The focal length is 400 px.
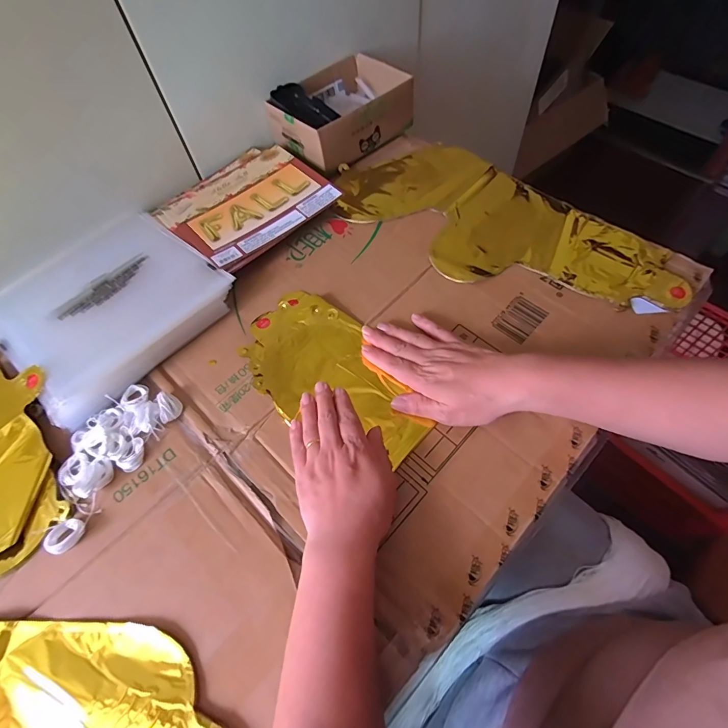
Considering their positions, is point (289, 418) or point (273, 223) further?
point (273, 223)

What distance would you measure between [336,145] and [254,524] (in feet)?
1.621

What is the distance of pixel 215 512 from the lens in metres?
0.367

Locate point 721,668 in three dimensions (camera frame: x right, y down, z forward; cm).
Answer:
(18.2, 15.5, 20.6)

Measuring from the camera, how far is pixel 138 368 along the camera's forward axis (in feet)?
1.440

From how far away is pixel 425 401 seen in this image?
385 mm

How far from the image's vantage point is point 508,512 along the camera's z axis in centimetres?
35.5

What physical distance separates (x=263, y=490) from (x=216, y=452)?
2.50 inches

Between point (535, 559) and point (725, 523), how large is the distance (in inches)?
13.92

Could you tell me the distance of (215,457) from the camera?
1.297ft

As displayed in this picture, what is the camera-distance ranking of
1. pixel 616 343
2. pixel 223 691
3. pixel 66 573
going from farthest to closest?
pixel 616 343 → pixel 66 573 → pixel 223 691

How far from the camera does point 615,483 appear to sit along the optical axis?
2.332 feet

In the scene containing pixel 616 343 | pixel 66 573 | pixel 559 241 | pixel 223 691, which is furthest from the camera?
pixel 559 241

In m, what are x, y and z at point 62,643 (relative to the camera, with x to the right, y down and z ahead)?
(-0.240, 0.223, 0.323)

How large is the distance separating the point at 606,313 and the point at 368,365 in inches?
10.76

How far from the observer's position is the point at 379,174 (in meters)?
0.597

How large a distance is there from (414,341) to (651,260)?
0.309 meters

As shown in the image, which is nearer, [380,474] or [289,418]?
[380,474]

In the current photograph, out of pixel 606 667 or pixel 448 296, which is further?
pixel 448 296

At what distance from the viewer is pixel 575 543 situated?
430 millimetres

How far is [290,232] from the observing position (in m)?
0.521

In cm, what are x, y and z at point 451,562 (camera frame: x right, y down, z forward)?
(7.4, 16.6, 34.0)

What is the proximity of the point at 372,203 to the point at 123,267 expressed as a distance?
332mm
